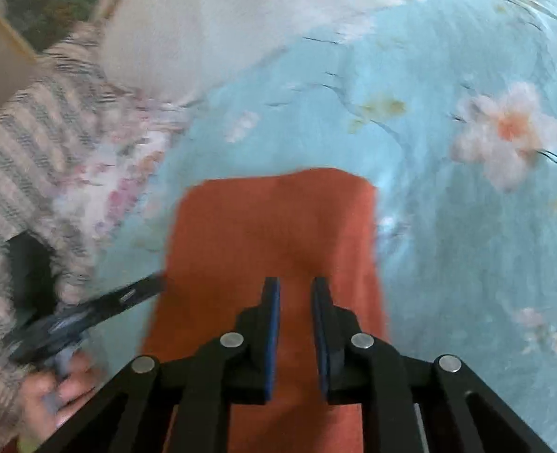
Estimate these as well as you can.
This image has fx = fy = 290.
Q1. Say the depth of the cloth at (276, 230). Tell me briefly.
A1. It's about 22.2 cm away.

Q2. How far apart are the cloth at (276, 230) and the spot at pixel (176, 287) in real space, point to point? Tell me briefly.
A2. They're about 11.2 cm apart.

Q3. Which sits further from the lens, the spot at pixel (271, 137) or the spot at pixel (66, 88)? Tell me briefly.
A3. That would be the spot at pixel (66, 88).

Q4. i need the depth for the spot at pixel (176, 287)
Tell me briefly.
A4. It's roughly 25.4 cm from the lens.

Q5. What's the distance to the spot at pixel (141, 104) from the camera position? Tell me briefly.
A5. Looks like 68.1 cm.

